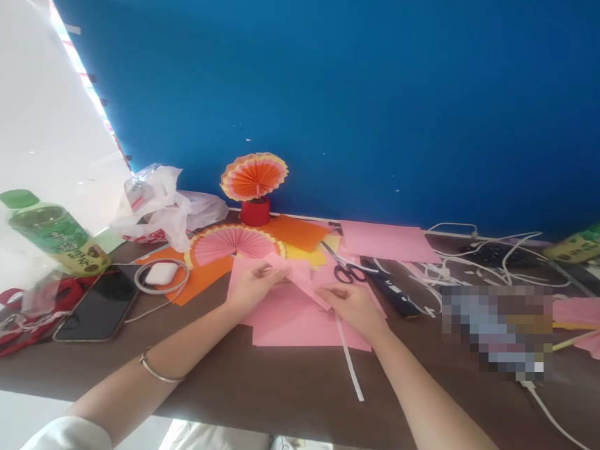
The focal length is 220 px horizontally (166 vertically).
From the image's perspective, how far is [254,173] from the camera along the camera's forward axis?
40.3 cm

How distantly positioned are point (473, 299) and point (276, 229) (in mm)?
415

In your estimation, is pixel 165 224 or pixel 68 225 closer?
pixel 68 225

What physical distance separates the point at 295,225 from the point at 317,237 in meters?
0.069

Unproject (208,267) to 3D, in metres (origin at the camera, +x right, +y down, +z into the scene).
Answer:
(-0.176, 0.109, 0.409)

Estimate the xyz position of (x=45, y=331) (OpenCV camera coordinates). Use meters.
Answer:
(-0.353, 0.196, 0.267)

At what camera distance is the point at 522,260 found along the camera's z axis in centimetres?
59.1

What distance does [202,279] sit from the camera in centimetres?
38.6

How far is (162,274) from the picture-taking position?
37.0cm

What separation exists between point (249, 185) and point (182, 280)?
0.872 ft

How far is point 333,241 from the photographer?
0.537 m

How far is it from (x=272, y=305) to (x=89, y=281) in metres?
0.317

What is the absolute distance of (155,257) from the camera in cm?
40.7

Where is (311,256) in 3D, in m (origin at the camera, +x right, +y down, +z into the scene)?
(0.022, 0.090, 0.483)

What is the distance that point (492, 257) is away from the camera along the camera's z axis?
574mm

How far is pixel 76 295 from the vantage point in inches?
12.55

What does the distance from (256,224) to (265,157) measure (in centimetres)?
21.6

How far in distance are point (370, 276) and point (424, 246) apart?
20.1 cm

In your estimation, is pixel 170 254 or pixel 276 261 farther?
pixel 170 254

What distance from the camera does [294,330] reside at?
34.7 centimetres
